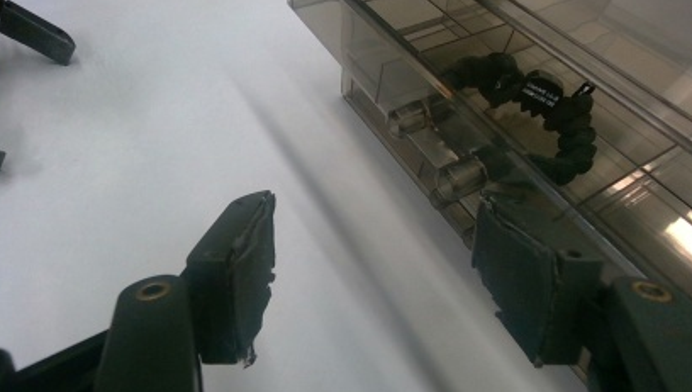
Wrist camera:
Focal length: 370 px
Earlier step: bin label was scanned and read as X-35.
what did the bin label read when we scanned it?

X-35

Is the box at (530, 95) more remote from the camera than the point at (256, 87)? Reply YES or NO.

NO

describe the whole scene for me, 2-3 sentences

A see-through, smoky-tinted plastic container sits at the upper right on a plain white surface, with a black braided loop carrying a small printed tag inside it. Two dark gripper fingers with worn, ragged-edged pads reach in from the bottom, with open space between them. Part of another dark object shows at the top left.

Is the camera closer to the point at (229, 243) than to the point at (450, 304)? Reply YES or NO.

YES

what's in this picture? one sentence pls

Two dark gripper fingers over a white surface, next to a clear plastic container with a black braided loop in it.

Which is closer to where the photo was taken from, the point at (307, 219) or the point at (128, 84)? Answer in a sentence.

The point at (307, 219) sits closer.

